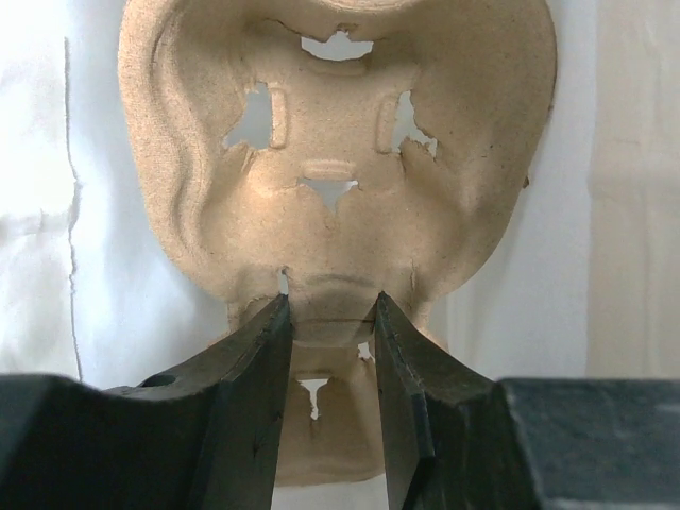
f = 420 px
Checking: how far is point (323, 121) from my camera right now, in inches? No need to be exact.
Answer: 5
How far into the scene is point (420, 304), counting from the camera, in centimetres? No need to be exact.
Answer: 14
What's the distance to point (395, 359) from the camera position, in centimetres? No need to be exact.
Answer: 9
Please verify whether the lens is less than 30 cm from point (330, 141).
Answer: Yes.
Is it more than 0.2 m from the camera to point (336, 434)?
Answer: No.
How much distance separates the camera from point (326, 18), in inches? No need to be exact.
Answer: 4
